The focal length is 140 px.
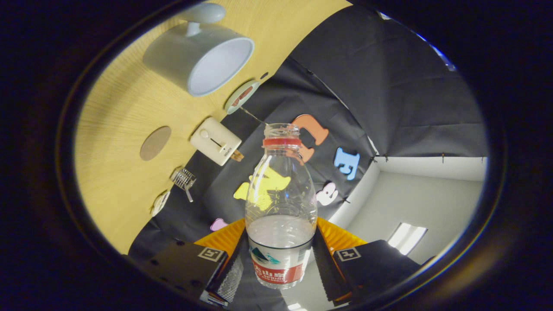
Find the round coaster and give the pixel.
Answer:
(154, 143)

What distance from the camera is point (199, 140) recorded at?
1.343 ft

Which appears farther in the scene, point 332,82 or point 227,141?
point 332,82

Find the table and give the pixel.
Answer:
[117, 112]

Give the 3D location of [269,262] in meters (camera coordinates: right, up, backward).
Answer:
(-0.009, -0.099, -0.089)

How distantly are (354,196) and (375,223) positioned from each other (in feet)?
2.296

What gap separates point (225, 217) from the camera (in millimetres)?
868

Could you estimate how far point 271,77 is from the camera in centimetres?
75.7

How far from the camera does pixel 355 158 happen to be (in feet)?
4.057

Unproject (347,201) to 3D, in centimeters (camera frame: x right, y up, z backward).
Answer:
(72.1, -50.4, -136.3)

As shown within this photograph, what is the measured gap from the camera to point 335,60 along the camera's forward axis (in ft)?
2.034

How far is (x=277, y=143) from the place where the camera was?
0.102m

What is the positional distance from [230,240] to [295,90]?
98.2cm

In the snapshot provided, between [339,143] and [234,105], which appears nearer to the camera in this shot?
[234,105]

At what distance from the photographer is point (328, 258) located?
65 millimetres

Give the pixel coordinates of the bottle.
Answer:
(281, 207)

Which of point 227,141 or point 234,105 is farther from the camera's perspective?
point 234,105

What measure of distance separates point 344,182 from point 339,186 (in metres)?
0.075

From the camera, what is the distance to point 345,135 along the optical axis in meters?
1.092

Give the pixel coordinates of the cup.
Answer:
[203,58]

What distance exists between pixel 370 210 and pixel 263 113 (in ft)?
7.158
